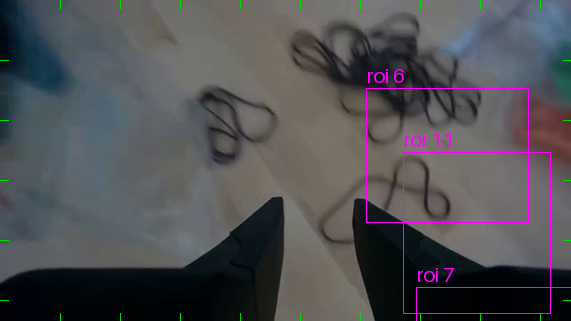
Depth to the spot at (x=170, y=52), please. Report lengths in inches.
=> About 11.8 inches from the camera.
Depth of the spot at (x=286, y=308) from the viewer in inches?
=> 9.0 inches, roughly.
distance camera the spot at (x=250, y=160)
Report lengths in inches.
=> 10.4 inches.
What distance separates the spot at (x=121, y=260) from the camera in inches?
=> It's about 9.5 inches away.
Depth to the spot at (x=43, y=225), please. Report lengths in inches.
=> Estimated at 9.9 inches.
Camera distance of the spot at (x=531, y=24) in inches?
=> Looks like 11.7 inches.
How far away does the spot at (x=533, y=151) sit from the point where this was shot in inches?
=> The spot at (x=533, y=151) sits about 10.3 inches away.
